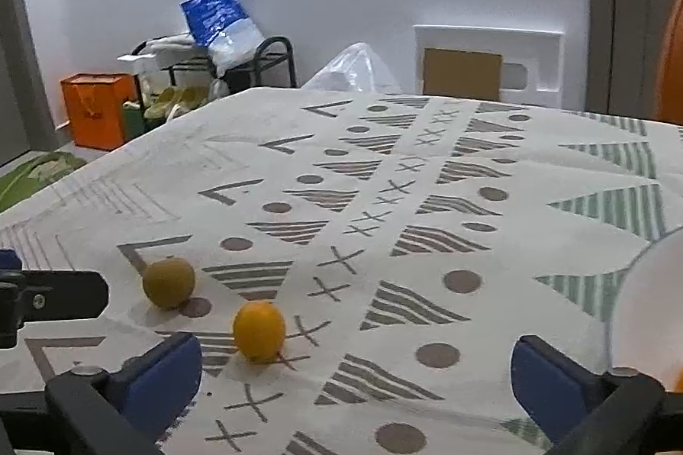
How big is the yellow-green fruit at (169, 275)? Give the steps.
Actual size ≈ 2.6 cm
Opposite edges: (169, 258), (169, 308)
Apparent size = 308 − 258 = 50 px
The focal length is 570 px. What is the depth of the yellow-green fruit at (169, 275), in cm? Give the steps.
Distance = focal length × actual size ÷ apparent size = 570 × 2.6 ÷ 50 = 29.6 cm
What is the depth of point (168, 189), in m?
0.40
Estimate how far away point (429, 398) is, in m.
0.22
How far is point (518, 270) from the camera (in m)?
0.27
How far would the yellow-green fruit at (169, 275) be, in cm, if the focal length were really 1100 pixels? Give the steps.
Distance = focal length × actual size ÷ apparent size = 1100 × 2.6 ÷ 50 = 57.2 cm
